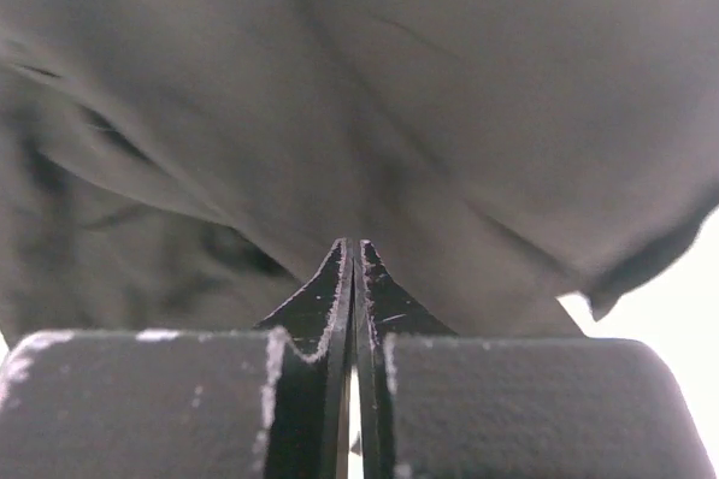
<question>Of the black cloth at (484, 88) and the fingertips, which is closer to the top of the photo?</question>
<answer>The black cloth at (484, 88)</answer>
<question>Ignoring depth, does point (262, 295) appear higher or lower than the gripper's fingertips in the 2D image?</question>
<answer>Lower</answer>
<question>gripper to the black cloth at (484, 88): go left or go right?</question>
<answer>Right</answer>
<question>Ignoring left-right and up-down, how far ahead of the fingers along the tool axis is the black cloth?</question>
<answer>Roughly 80 mm</answer>
